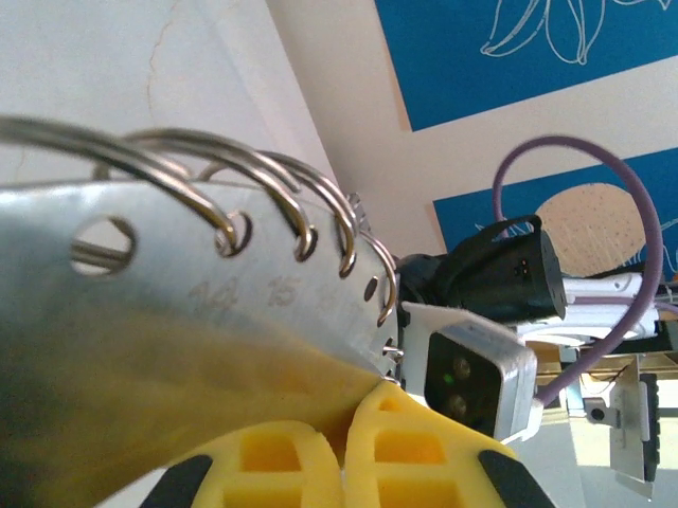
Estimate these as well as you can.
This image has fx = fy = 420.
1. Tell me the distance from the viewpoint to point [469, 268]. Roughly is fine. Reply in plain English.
I'd say 0.26m.
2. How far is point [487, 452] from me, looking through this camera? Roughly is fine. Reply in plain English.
Roughly 0.06m.
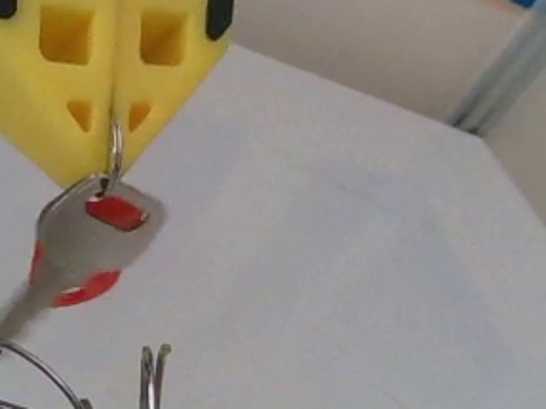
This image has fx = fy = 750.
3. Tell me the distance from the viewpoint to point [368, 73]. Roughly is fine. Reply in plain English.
I'd say 0.86m.
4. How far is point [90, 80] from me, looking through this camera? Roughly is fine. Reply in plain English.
Roughly 0.13m.
